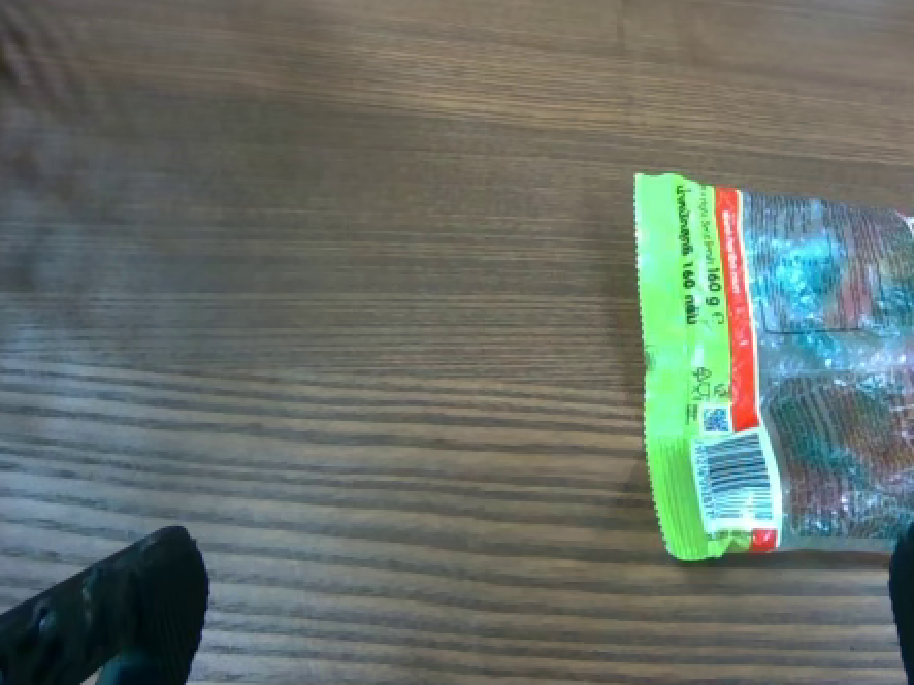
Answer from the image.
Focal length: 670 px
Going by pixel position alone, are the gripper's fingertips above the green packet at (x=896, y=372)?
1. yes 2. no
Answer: 2.
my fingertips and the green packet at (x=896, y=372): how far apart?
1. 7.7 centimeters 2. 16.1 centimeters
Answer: 2.
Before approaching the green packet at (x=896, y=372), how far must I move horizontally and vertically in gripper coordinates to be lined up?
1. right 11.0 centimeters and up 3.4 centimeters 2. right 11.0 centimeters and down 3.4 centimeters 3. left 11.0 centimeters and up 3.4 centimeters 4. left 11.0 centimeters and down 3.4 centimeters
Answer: 2.
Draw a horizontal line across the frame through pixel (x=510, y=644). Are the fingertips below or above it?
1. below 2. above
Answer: 2.
